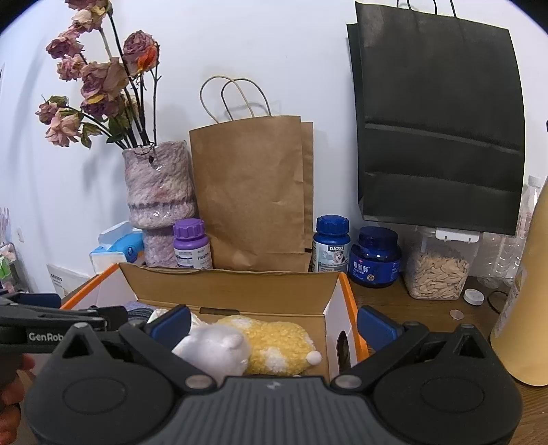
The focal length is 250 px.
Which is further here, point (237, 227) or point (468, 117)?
point (237, 227)

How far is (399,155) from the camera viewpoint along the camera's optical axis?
281 mm

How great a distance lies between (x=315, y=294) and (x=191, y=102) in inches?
16.75

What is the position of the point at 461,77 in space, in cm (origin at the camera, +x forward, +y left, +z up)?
(21.2, -24.9, 22.7)

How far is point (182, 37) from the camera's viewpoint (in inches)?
14.59

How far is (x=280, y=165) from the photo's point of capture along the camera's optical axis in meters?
0.368

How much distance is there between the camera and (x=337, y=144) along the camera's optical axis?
400mm

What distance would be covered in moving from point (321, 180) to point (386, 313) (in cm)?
24.8

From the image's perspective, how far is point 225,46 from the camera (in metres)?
0.367

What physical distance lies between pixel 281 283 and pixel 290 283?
0.45 inches

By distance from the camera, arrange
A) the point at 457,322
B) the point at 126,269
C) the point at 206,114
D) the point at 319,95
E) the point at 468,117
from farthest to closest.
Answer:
the point at 206,114
the point at 319,95
the point at 126,269
the point at 457,322
the point at 468,117

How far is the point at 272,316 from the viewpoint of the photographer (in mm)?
334

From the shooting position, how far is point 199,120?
17.34 inches

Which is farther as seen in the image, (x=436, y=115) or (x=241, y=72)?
(x=241, y=72)

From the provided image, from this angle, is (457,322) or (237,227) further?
(237,227)

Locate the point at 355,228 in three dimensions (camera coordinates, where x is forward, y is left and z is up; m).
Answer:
(0.445, -0.146, 0.034)

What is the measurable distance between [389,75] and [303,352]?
13.36 inches

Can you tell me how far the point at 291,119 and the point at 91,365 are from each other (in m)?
0.377

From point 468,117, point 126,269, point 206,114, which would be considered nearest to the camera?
point 468,117

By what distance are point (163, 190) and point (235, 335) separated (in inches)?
12.39

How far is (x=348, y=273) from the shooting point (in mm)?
425

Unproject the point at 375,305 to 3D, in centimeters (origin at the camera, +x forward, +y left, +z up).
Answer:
(34.9, -14.9, -8.6)

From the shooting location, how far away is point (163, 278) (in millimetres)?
336
